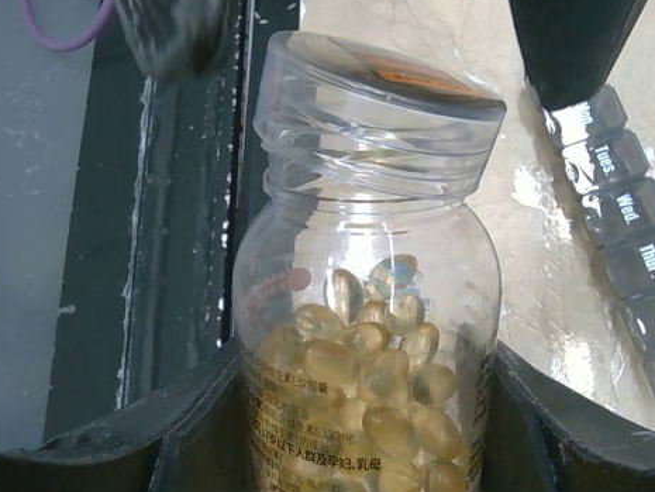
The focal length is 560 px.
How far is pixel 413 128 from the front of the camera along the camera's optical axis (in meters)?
0.08

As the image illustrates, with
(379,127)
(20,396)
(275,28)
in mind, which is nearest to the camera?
(379,127)

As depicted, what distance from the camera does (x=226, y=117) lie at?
1.225ft

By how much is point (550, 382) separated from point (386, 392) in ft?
0.10

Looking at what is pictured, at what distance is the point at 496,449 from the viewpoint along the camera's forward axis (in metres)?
0.10

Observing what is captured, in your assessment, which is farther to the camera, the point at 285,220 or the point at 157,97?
the point at 157,97

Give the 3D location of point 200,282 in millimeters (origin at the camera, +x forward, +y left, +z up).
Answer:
(346, 77, -23)

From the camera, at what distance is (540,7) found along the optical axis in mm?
114

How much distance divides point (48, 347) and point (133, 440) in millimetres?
322

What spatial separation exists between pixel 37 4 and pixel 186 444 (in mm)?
460

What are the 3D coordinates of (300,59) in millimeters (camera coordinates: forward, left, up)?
(83, 4, 27)

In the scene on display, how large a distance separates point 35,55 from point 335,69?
1.379ft

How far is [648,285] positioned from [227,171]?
0.831 ft

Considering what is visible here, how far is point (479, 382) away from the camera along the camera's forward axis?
10.2 cm

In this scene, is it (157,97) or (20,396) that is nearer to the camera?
(20,396)

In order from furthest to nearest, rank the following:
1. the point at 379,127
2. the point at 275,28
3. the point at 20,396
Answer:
the point at 275,28 > the point at 20,396 > the point at 379,127

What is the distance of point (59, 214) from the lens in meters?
0.38

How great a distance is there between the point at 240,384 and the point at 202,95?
1.010ft

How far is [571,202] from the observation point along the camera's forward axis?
0.30 m

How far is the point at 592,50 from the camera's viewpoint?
107 millimetres

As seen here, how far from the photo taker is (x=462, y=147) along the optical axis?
0.09 m

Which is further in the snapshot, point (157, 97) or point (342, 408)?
point (157, 97)

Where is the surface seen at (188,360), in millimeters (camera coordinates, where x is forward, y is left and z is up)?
(335, 83, -68)
